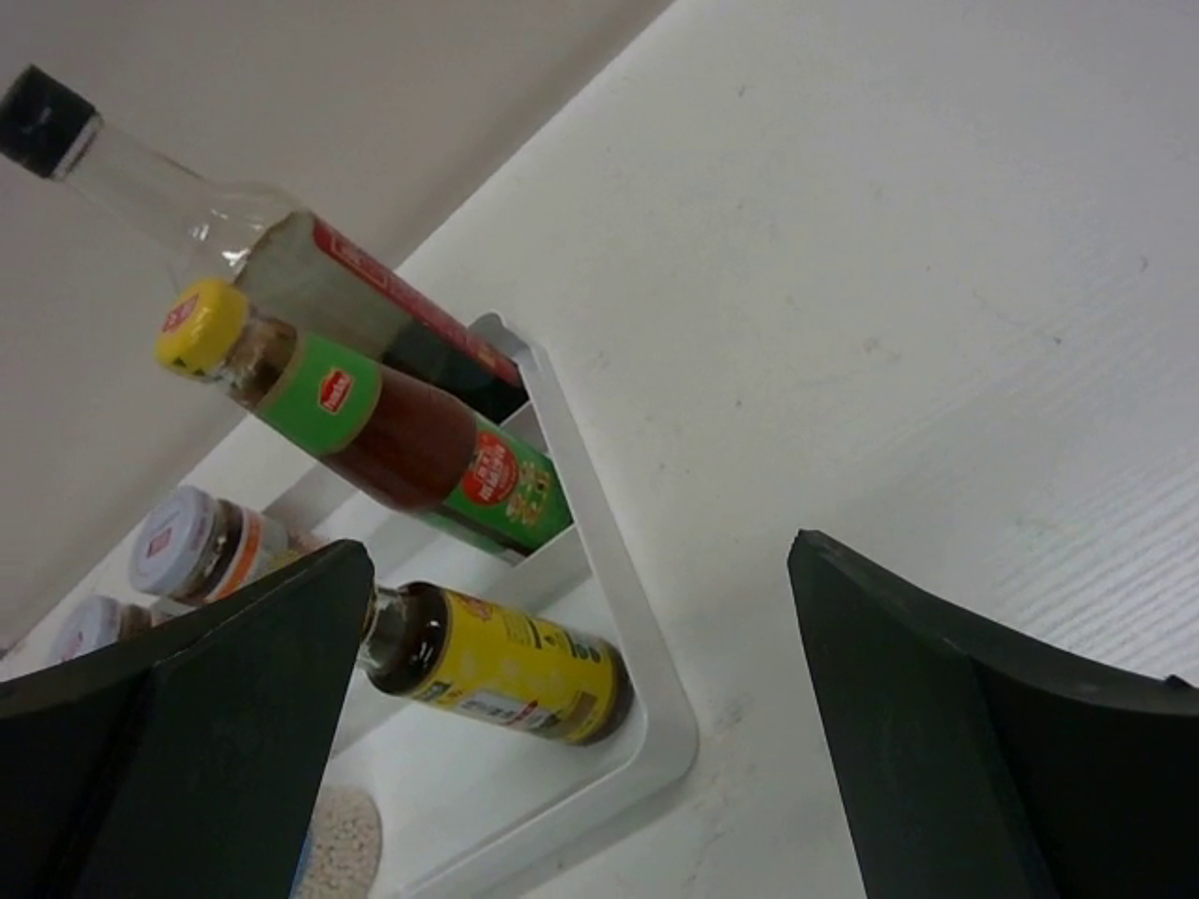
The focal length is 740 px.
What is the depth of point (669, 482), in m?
0.335
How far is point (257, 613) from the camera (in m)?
0.103
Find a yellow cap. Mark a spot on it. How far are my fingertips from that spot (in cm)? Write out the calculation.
Where the fingertips would meet: at (577, 551), depth ≈ 14.9 cm
Yellow cap: at (207, 319), depth ≈ 22.4 cm
Forward = object depth - fingertip depth = 22.4 - 14.9 = 7.5 cm
Right of the fingertips ≈ -11.6 cm
Down from the fingertips ≈ -6.1 cm
Distance = sqrt(forward^2 + right^2 + down^2) = sqrt(7.5^2 + (-11.6)^2 + (-6.1)^2) = 15.1 cm
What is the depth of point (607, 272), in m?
0.426
